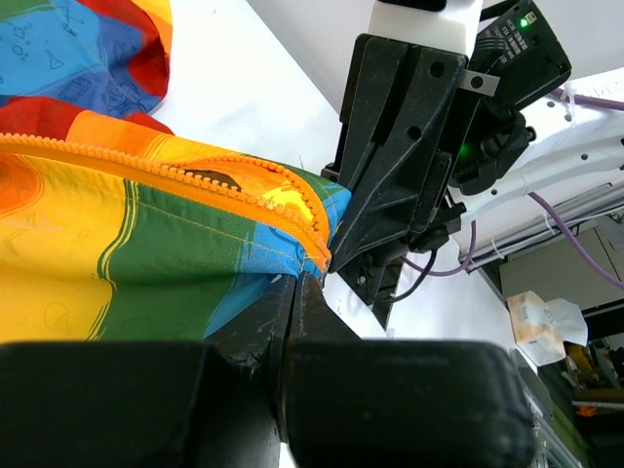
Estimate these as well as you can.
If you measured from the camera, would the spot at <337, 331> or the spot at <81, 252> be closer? spot at <337, 331>
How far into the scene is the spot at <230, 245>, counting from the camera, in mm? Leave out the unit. 136
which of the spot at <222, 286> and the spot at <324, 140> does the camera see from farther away spot at <324, 140>
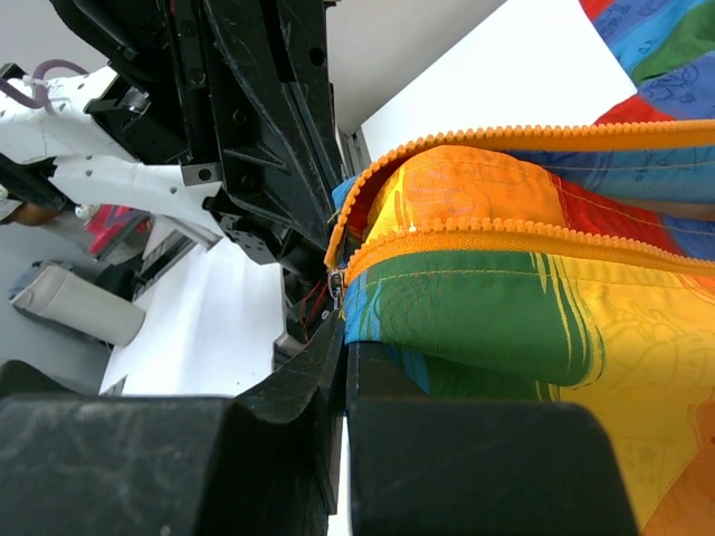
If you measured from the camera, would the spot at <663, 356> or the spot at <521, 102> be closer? spot at <663, 356>
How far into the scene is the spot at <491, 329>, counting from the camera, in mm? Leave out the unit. 121
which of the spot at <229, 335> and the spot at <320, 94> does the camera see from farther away spot at <229, 335>
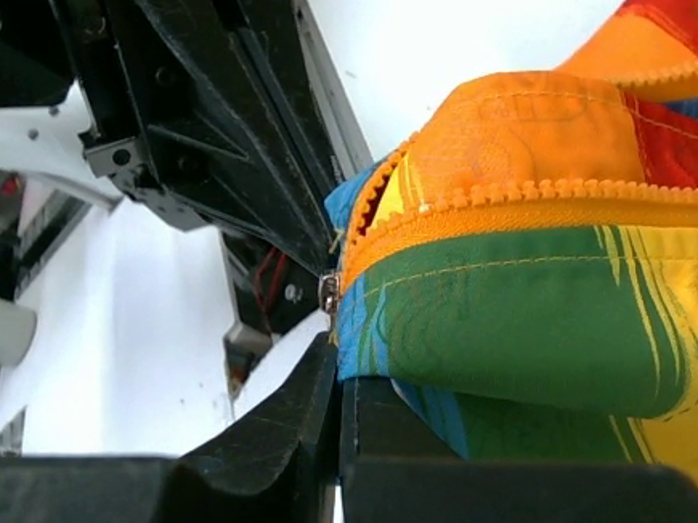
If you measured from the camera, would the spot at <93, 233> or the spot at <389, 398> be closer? spot at <389, 398>
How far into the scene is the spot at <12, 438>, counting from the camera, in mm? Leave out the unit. 745
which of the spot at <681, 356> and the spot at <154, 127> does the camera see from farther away spot at <154, 127>
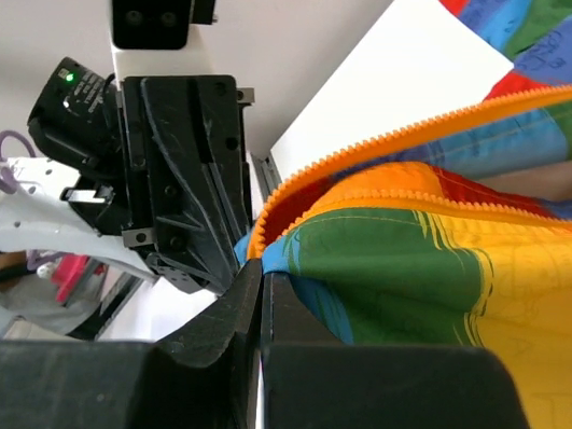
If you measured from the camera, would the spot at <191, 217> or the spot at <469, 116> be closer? spot at <469, 116>
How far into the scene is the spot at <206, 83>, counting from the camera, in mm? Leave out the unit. 236
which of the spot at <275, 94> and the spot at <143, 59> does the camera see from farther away spot at <275, 94>
